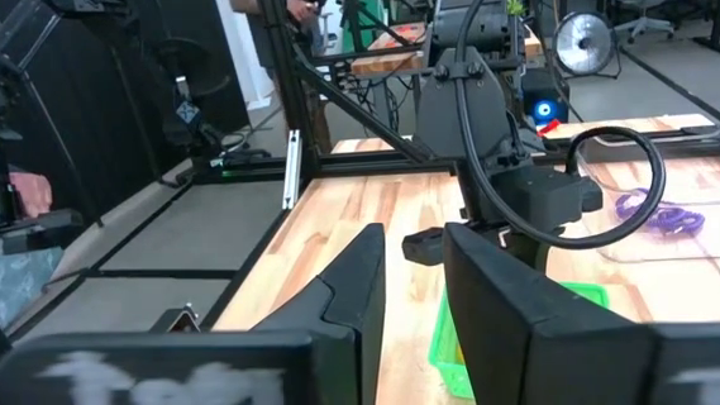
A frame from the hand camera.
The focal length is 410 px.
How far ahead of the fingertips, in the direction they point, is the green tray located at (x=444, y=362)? 0.171 meters.
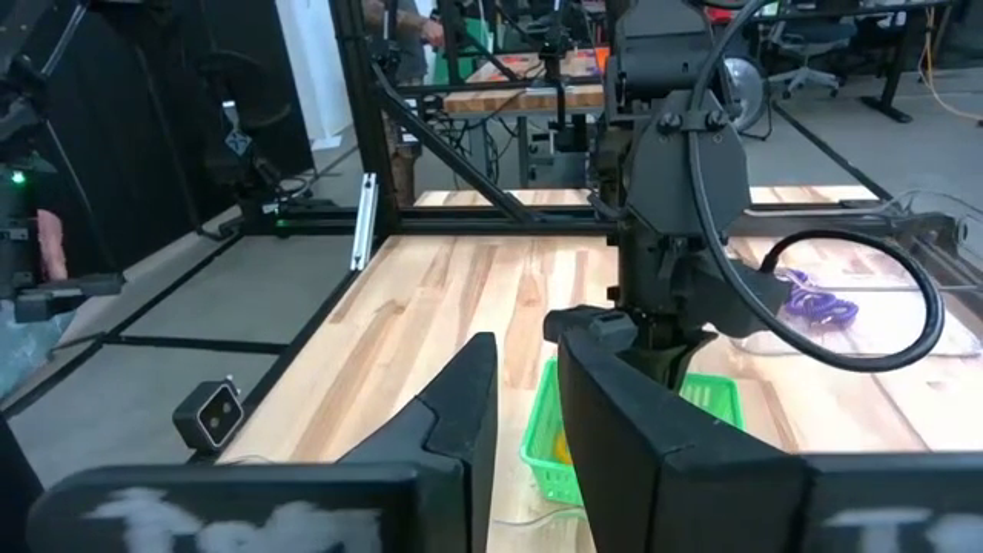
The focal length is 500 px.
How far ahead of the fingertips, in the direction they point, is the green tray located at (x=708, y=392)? 0.246 meters.
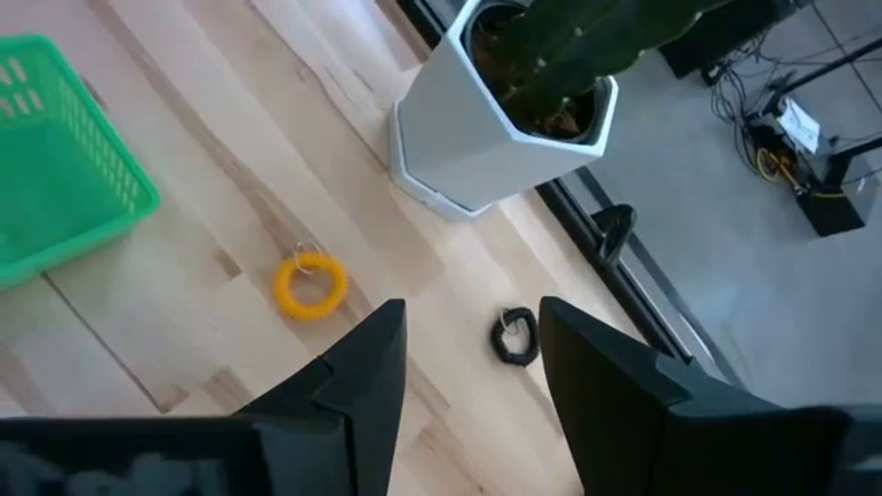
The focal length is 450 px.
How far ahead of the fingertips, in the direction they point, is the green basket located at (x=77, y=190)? 0.171 meters.
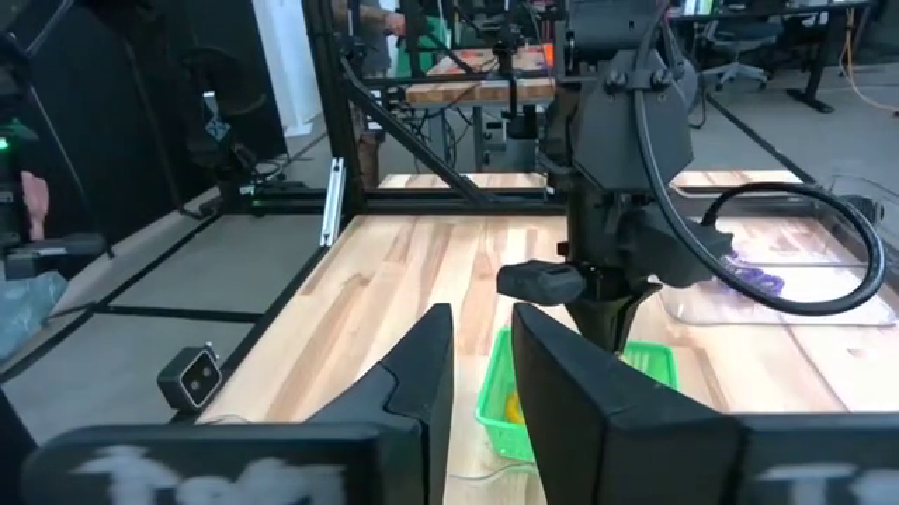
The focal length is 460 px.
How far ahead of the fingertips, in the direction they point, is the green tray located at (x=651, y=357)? 0.245 meters.
